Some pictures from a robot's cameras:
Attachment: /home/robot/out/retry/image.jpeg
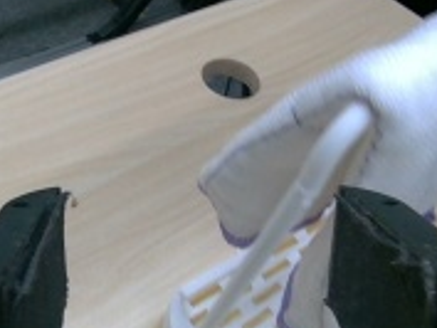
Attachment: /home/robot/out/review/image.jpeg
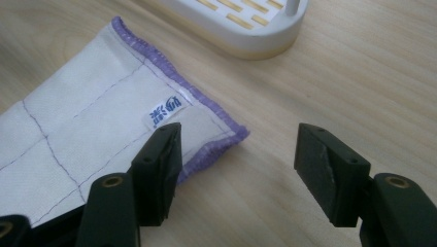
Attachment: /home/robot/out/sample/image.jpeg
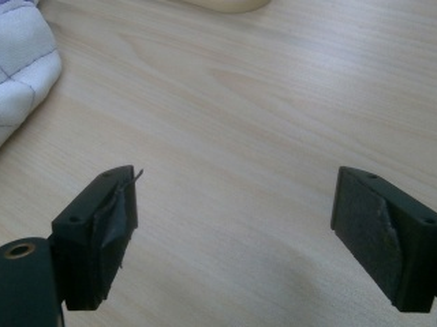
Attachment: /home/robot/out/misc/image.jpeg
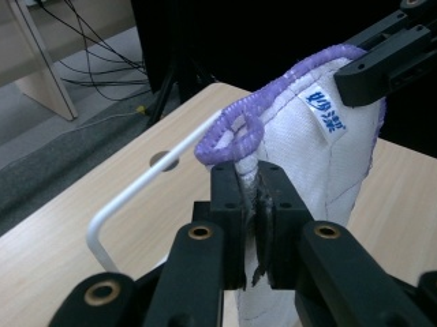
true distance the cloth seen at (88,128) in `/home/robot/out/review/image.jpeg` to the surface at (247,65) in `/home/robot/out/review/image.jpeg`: 11.6 centimetres.
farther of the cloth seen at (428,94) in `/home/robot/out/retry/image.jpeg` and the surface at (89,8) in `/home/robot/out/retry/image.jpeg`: The surface at (89,8) in `/home/robot/out/retry/image.jpeg`.
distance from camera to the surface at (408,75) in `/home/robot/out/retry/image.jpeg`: 14.2 centimetres.
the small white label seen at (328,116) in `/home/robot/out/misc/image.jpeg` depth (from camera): 13.5 centimetres.
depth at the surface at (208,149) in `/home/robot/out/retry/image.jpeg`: 38.5 centimetres.
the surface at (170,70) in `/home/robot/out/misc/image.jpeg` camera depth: 144.7 centimetres.
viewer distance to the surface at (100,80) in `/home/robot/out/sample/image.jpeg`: 19.8 centimetres.
